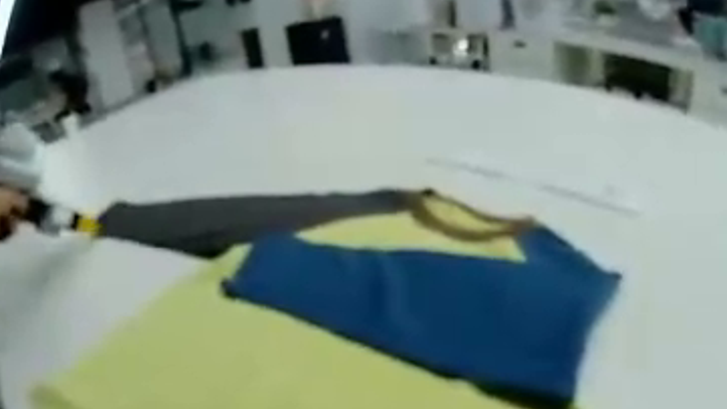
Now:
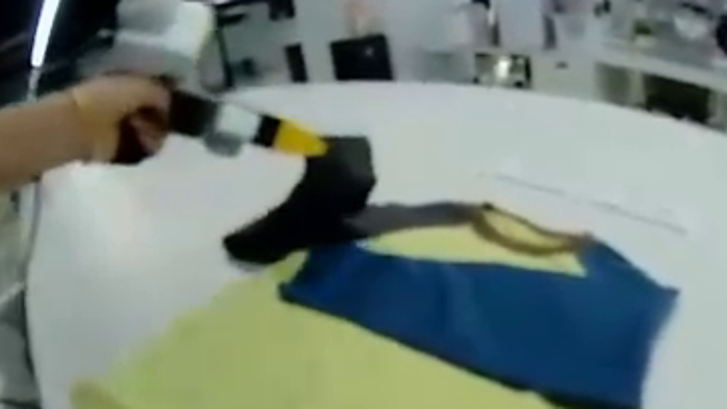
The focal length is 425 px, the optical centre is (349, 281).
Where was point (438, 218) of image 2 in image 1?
[377, 206]
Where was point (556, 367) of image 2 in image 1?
[490, 356]
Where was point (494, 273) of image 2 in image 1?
[431, 260]
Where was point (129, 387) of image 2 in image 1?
[81, 388]
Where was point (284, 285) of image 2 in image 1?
[226, 280]
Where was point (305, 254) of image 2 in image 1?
[246, 248]
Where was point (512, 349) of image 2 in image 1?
[446, 338]
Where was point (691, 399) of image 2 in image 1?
[633, 386]
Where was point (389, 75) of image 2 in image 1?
[346, 57]
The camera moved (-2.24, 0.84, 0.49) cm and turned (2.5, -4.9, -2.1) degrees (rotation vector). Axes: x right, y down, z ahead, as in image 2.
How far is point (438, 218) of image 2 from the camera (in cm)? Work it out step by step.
Match in image 1: (377, 206)
Lens distortion: small
Corrected for the turn = (377, 206) rotated by (-2.5, 4.9, 2.1) degrees = (416, 226)
Shift in x = 416 − 438 = -22 px
Pixels from centre = 416 − 349 = 67 px
Depth = (focal length × move right − pixels from centre × move ahead) / shift = (425 × (-2.24) − 67 × 0.49) / (-22) = (-952 − 32.83) / (-22) = -984.83 / (-22) = 44.8 cm
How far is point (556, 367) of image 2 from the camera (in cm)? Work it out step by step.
Match in image 1: (490, 356)
Lens distortion: too large to triangulate
Depth ≈ 24.9 cm
